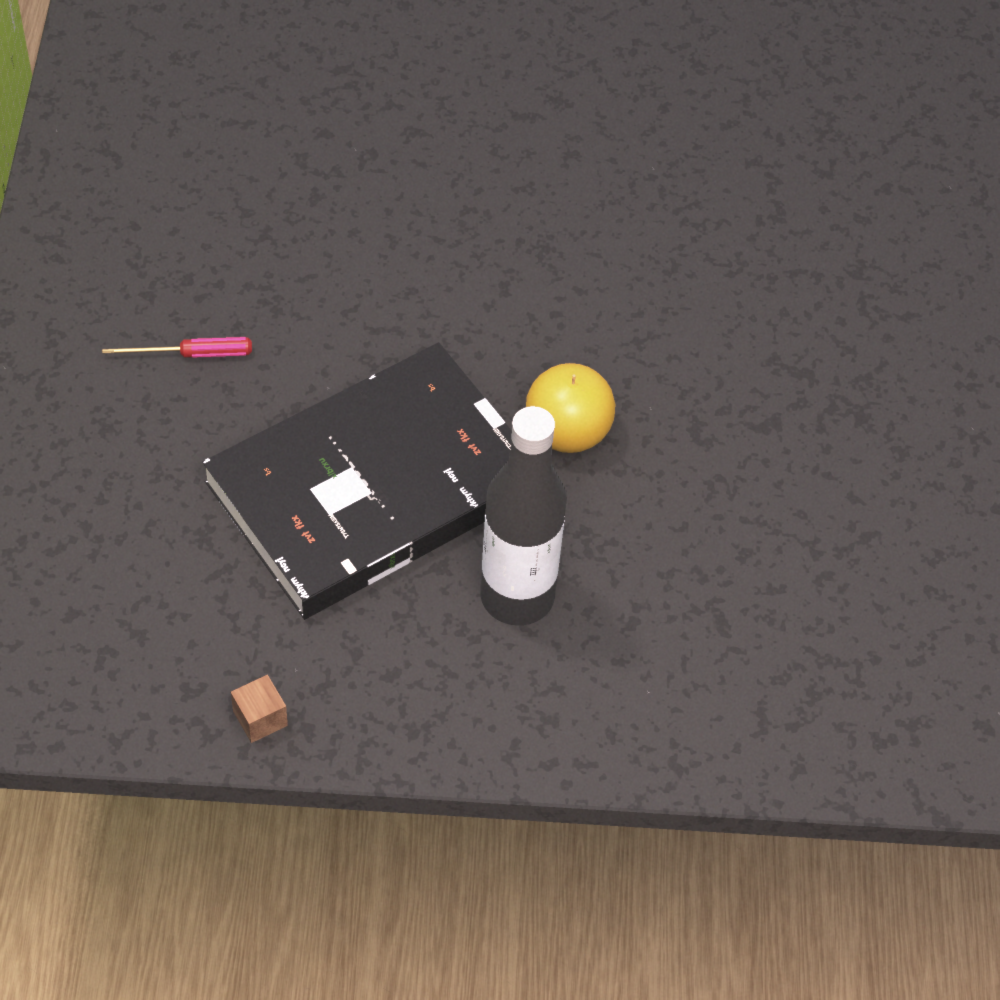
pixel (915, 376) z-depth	6.1 ft
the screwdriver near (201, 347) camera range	6.0 ft
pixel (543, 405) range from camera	5.8 ft
